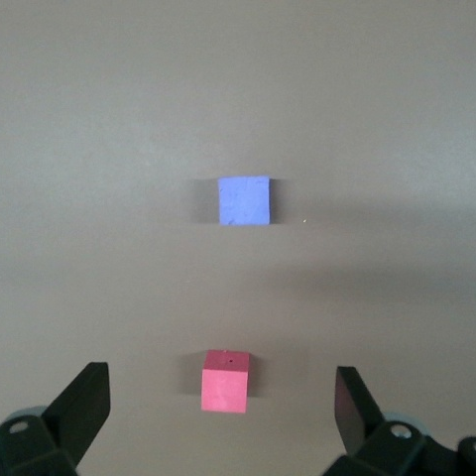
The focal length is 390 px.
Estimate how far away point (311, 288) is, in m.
0.544
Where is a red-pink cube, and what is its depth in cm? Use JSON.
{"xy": [225, 383], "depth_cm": 50.5}
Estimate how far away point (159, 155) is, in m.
0.523
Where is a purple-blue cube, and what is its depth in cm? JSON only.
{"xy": [244, 201], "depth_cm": 47.2}
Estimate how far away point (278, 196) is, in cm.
52.8
